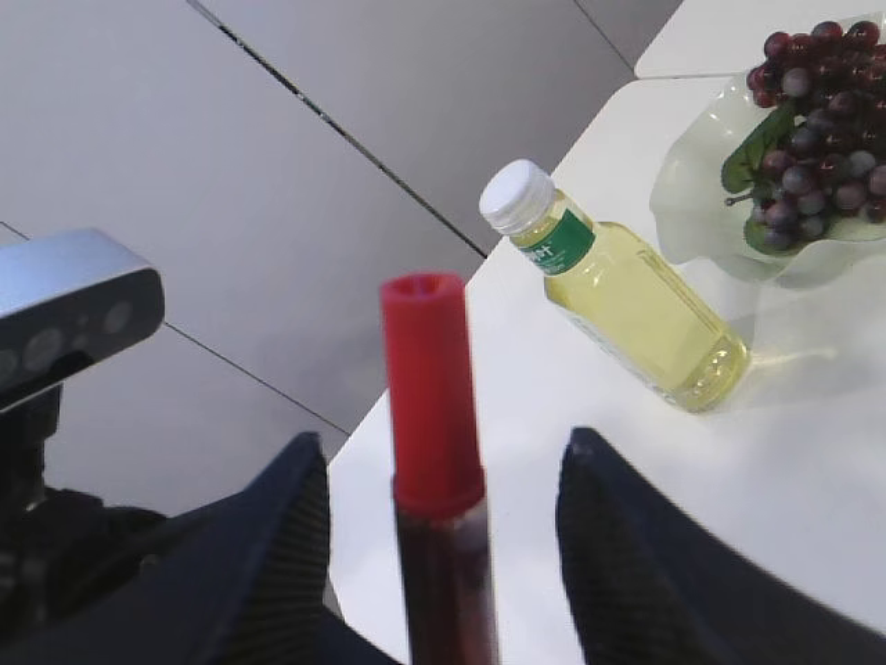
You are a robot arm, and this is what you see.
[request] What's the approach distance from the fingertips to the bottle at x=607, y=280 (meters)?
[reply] 0.263 meters
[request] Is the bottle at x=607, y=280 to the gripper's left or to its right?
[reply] right
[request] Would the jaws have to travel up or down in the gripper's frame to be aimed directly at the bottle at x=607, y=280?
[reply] down
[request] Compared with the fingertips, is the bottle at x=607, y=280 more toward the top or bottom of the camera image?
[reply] top
